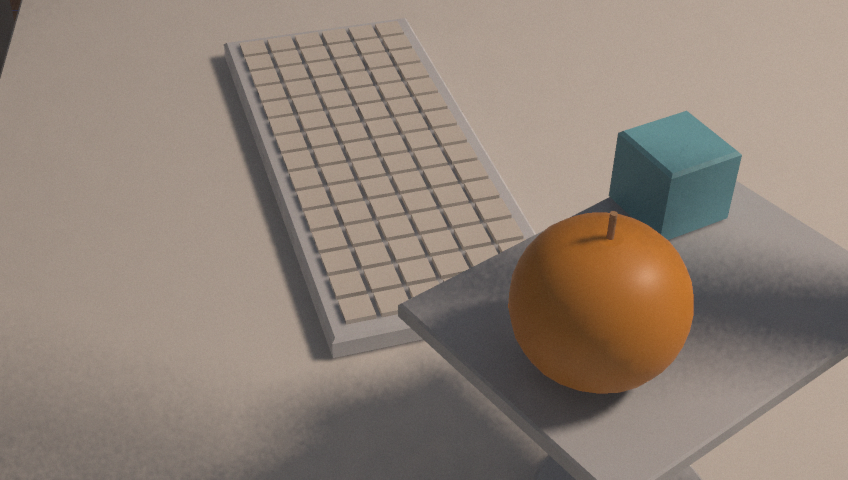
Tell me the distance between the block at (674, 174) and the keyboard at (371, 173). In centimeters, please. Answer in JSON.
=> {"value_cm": 27}
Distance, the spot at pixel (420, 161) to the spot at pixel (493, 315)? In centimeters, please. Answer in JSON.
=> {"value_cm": 28}
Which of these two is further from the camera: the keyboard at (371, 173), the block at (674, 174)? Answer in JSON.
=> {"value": "keyboard"}
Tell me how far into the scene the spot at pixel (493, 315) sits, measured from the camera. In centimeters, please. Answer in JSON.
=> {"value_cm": 45}
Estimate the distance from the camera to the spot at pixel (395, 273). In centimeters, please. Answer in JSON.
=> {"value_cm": 64}
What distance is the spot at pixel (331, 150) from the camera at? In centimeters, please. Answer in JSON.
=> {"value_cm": 72}
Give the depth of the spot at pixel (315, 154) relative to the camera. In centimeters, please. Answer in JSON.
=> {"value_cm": 72}
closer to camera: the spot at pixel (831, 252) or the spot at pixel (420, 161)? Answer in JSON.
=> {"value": "spot at pixel (831, 252)"}
